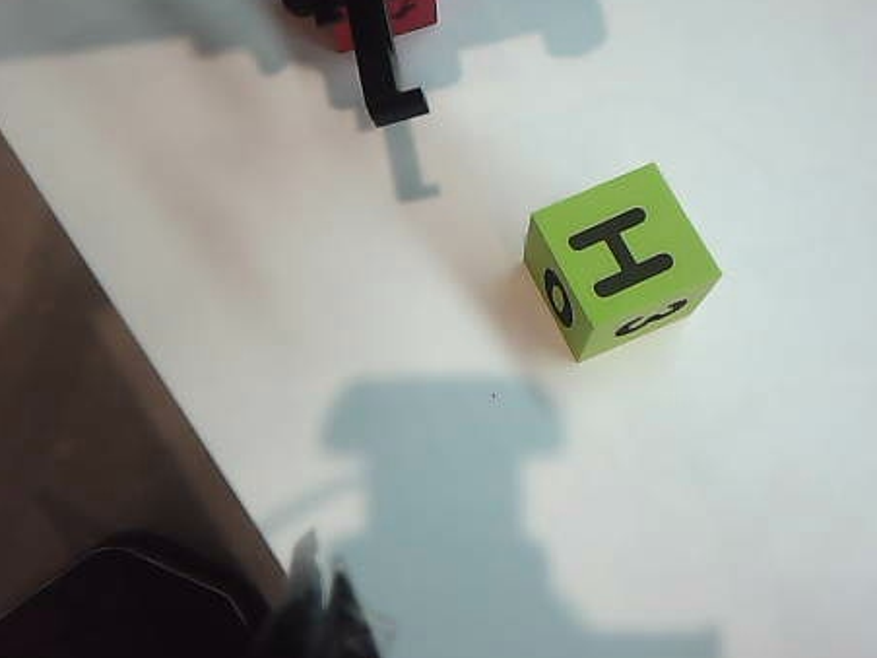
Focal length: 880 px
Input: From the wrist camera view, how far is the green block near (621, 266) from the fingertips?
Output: roughly 24.2 cm
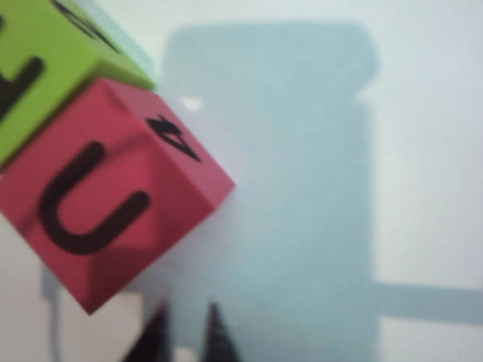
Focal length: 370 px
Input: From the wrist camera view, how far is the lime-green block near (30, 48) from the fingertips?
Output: roughly 8.8 cm
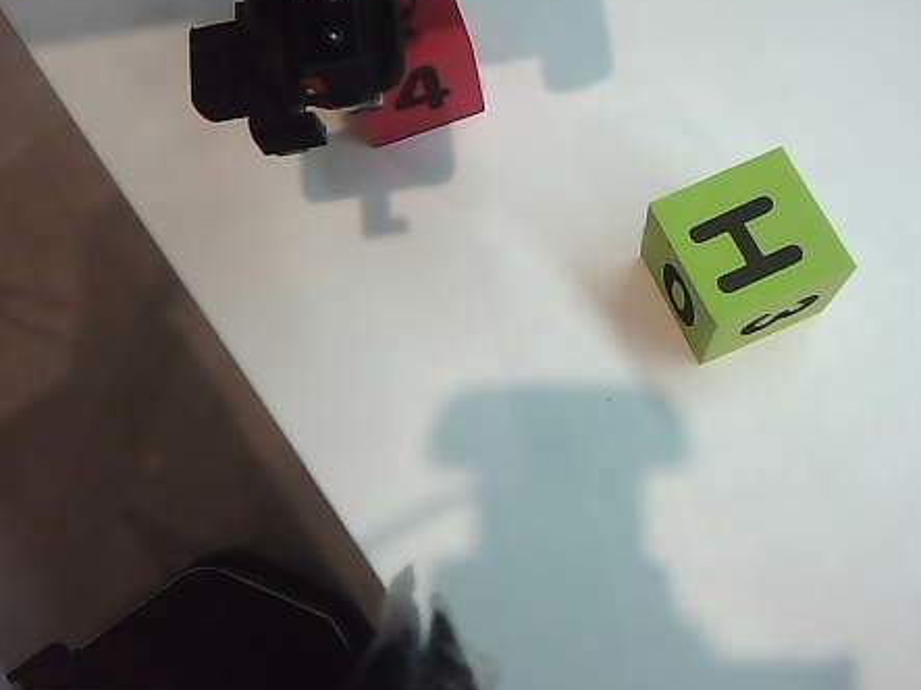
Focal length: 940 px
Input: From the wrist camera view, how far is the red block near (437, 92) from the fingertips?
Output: roughly 29.8 cm
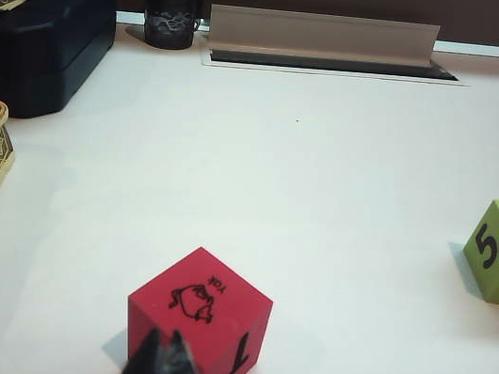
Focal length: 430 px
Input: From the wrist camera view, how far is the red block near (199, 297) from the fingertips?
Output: roughly 11.0 cm
